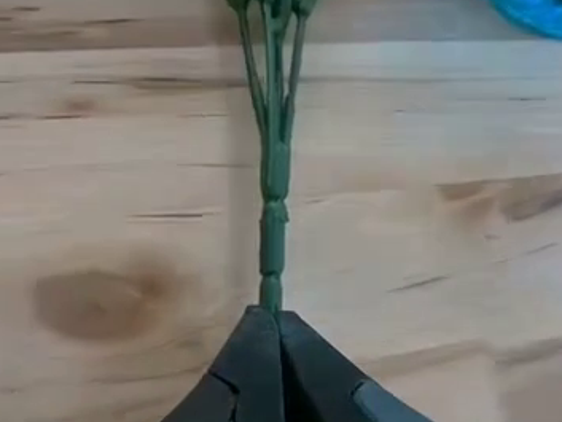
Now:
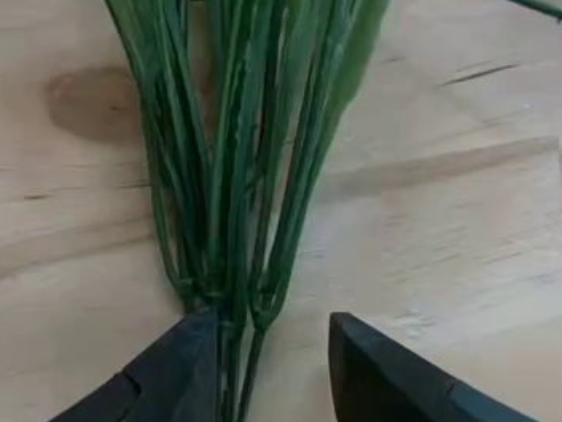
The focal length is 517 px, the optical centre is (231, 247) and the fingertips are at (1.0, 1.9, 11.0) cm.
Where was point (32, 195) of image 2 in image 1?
[13, 387]
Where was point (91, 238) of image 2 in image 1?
out of view
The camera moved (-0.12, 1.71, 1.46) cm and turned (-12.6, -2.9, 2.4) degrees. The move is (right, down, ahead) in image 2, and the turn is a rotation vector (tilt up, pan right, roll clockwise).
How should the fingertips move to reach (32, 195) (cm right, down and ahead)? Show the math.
In image 1: (13, 387)
Lens distortion: small
With the camera's turn undone = (13, 387) rotated by (12.6, 2.9, -2.4) degrees = (54, 276)
Parallax in y = 276 − 195 = 81 px
Pixels from centre = 276 − 247 = 29 px
Depth = (focal length × move down − pixels from centre × move ahead) / parallax = (517 × 1.71 − 29 × 1.46) / 81 = (884.07 − 42.34) / 81 = 841.73 / 81 = 10.4 cm
Right of the camera = (x − centre x) × depth / focal length = (32 − 231) × 10.4 / 517 = -4.0 cm
Down from the camera = (y − centre y) × depth / focal length = (195 − 247) × 10.4 / 517 = -1.0 cm
From the fingertips = (right, down, depth) − fingertips = (-4.0, -1.0, 10.4) − (1.0, 1.9, 11.0) = (-5.0, -2.9, -0.6) cm
Between the fingers? no
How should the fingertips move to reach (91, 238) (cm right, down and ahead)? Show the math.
In image 1: out of view, so can't triangulate
Depth ≈ 10.4 cm
Right of the camera = (x − centre x) × depth / focal length = (91 − 231) × 10.4 / 517 = -2.8 cm
Down from the camera = (y − centre y) × depth / focal length = (238 − 247) × 10.4 / 517 = -0.2 cm
From the fingertips = (right, down, depth) − fingertips = (-2.8, -0.2, 10.4) − (1.0, 1.9, 11.0) = (-3.8, -2.1, -0.6) cm
Between the fingers? no
